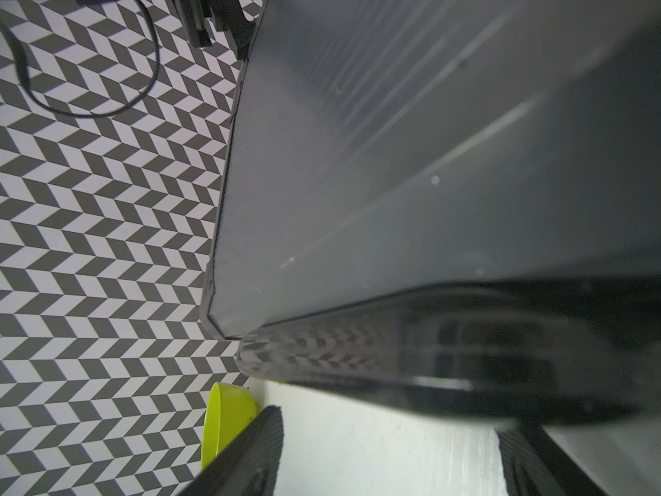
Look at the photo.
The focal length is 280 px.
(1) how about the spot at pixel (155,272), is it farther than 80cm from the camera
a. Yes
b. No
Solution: b
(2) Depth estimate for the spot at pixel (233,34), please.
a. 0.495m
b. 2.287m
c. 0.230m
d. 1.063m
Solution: c
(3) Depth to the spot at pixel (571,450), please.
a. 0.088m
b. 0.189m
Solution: a
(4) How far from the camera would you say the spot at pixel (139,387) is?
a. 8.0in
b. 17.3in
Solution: b
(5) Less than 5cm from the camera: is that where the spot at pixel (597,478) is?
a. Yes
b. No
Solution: b
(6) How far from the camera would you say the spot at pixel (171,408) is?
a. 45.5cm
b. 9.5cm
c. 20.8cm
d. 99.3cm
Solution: a
